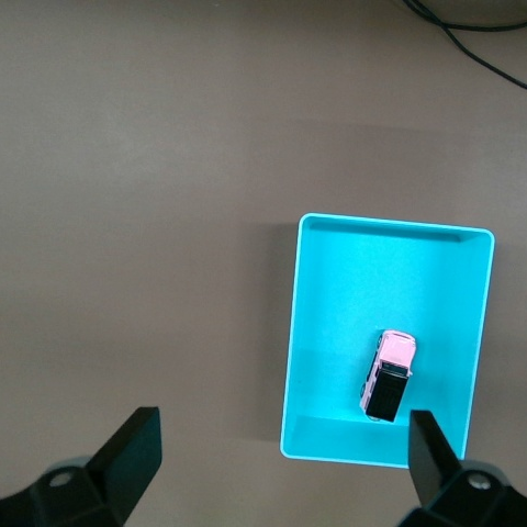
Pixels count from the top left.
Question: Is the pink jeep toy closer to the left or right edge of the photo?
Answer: Right.

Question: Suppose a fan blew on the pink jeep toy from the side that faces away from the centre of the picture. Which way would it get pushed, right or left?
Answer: Left.

